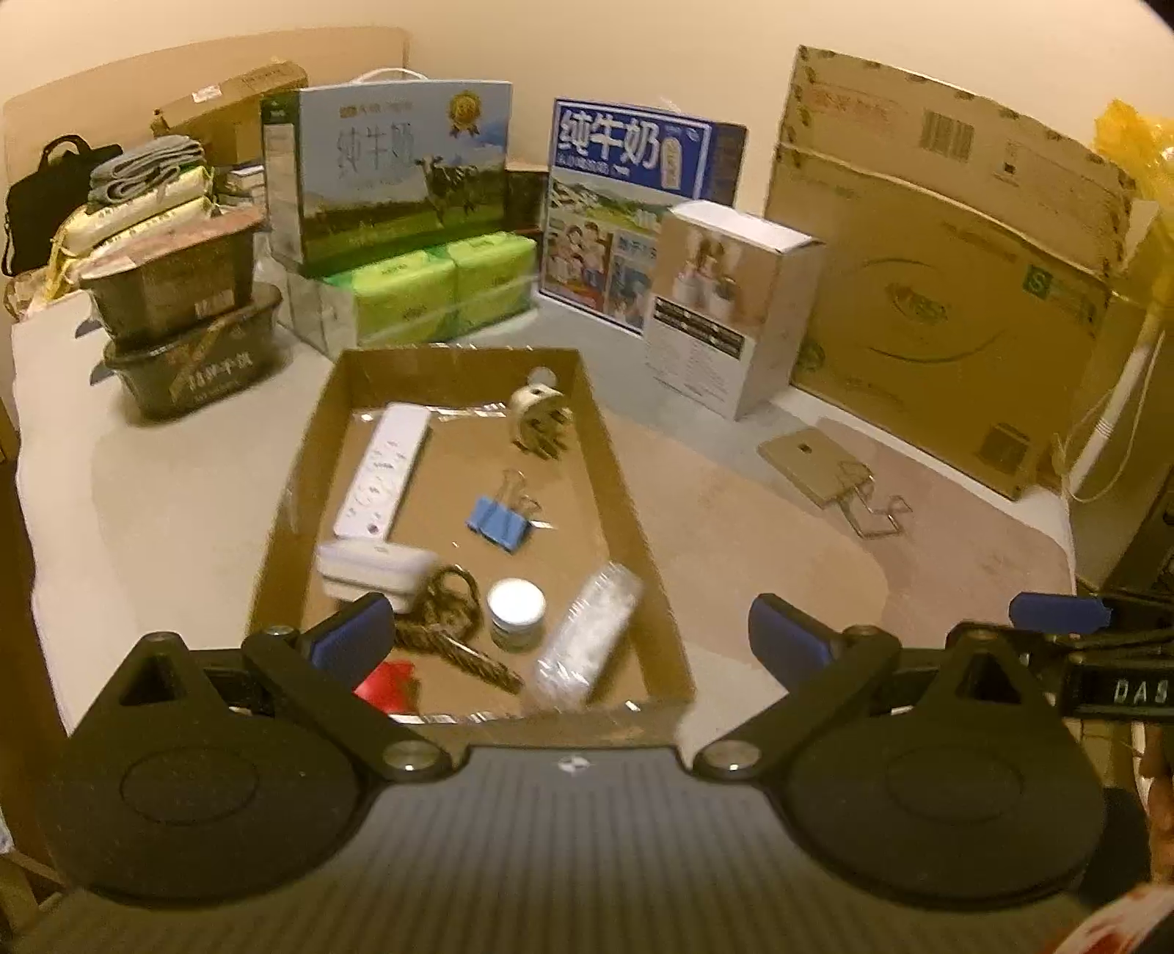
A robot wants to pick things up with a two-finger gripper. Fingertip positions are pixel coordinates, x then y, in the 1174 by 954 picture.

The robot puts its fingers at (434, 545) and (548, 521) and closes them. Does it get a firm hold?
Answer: No

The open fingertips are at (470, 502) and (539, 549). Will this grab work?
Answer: Yes

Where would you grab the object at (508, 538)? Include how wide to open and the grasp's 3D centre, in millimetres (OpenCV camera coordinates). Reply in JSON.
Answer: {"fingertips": [[459, 501], [544, 556]], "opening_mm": 80, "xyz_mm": [-53, 44, 384]}

